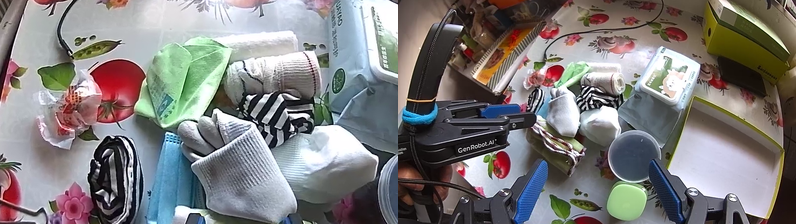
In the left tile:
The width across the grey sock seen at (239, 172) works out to 51mm.
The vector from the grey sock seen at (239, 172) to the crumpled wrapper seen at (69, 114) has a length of 160mm.
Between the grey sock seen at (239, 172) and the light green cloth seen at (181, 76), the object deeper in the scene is the light green cloth.
